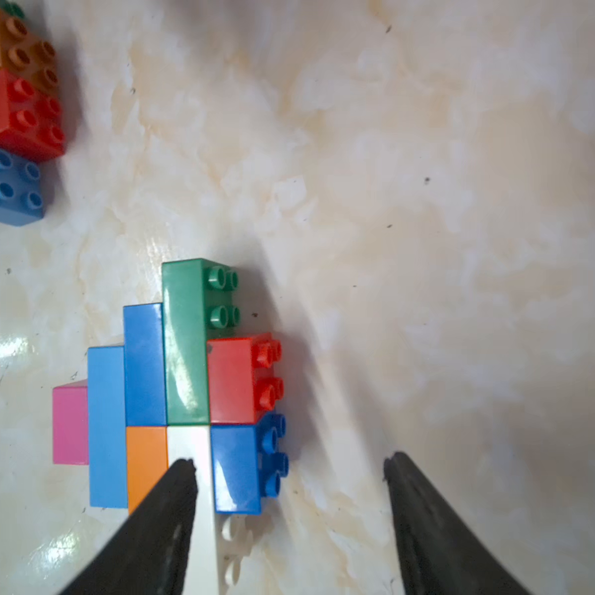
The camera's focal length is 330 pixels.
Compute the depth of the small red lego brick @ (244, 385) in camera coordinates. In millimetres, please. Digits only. 134
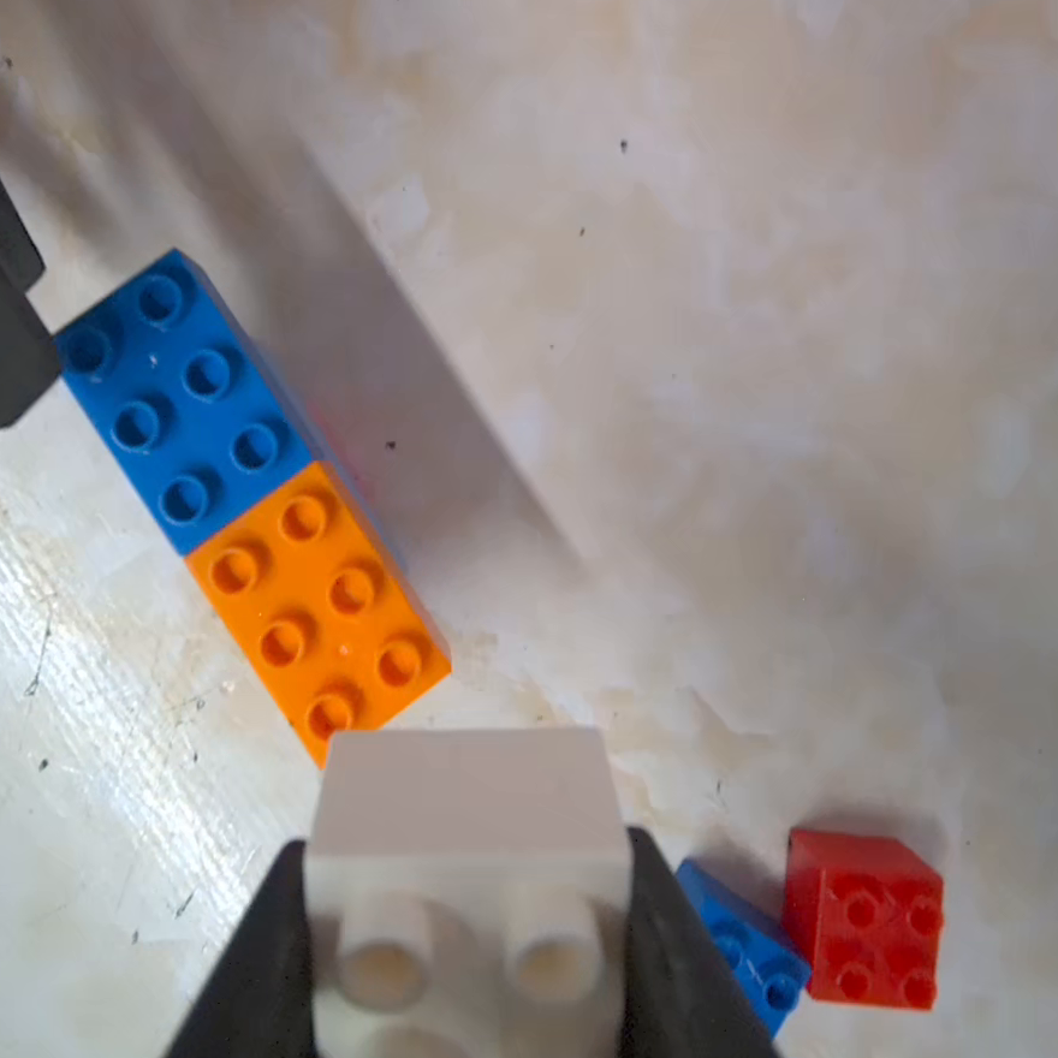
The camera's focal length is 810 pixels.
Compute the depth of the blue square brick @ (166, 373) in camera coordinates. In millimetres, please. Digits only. 158
